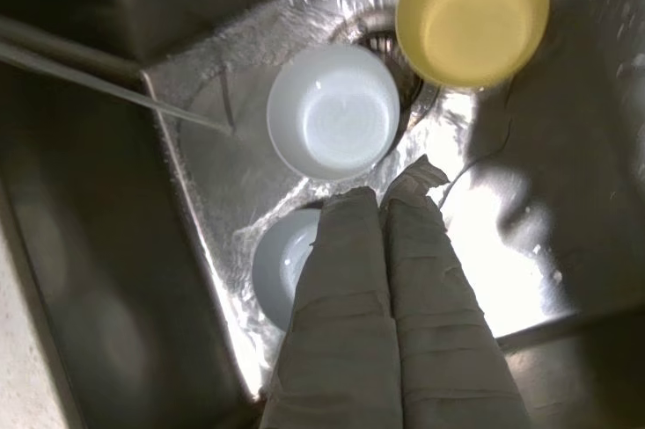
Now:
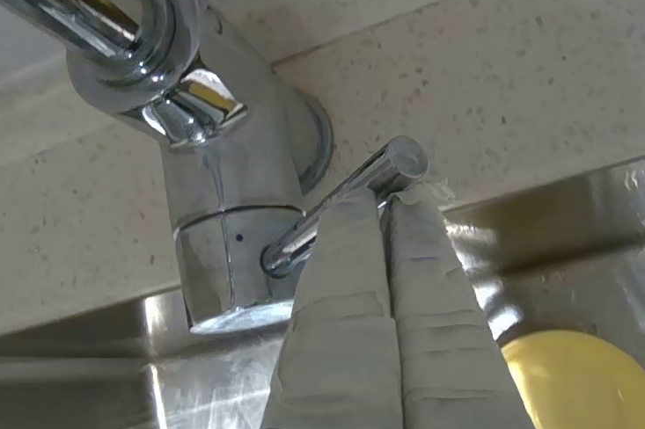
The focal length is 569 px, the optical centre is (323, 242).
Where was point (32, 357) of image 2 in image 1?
[23, 34]
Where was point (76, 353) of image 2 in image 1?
[60, 41]
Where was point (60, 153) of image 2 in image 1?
out of view
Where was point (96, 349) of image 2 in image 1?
[76, 34]
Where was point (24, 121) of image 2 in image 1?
out of view
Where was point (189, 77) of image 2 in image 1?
out of view
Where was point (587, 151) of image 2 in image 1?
out of view
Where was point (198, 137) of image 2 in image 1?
out of view
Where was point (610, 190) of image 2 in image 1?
out of view
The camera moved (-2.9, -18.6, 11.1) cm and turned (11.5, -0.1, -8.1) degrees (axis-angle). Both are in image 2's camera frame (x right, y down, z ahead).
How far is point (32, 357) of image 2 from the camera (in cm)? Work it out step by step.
Match in image 1: (23, 34)
Lens distortion: small
Corrected for the turn = (23, 34) rotated by (-11.5, 0.1, 8.1) degrees = (64, 119)
Disparity in y = 119 - 357 = -238 px
Pixels from centre = 119 - 242 = -123 px
Depth = (focal length * move down - pixels from centre * move ahead) / disparity = (569 * (-18.6) - (-123) * 11.1) / (-238) = (-10583.4 - (-1365.3)) / (-238) = -9218.1 / (-238) = 38.7 cm
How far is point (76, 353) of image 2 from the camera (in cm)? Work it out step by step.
Match in image 1: (60, 41)
Lens distortion: small
Corrected for the turn = (60, 41) rotated by (-11.5, 0.1, 8.1) degrees = (97, 130)
Disparity in y = 130 - 353 = -223 px
Pixels from centre = 130 - 242 = -112 px
Depth = (focal length * move down - pixels from centre * move ahead) / disparity = (569 * (-18.6) - (-112) * 11.1) / (-223) = (-10583.4 - (-1243.2)) / (-223) = -9340.2 / (-223) = 41.9 cm
